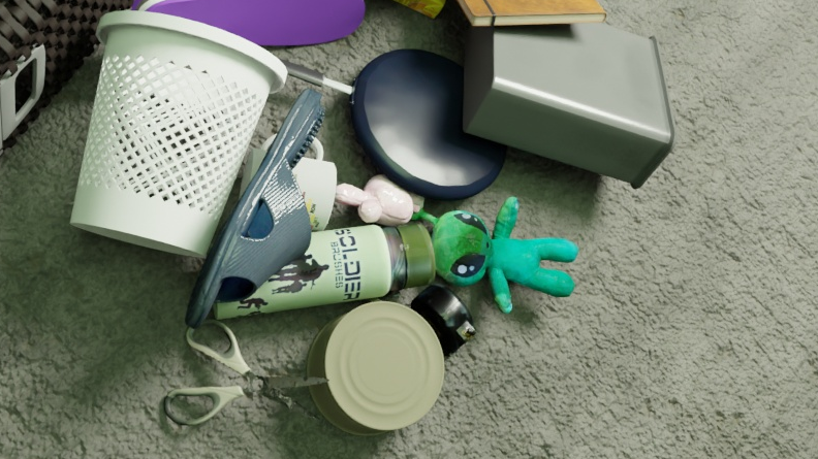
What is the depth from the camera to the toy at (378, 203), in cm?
103.7
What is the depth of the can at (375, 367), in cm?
96.4
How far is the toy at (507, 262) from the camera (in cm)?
105.4
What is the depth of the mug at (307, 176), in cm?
101.3
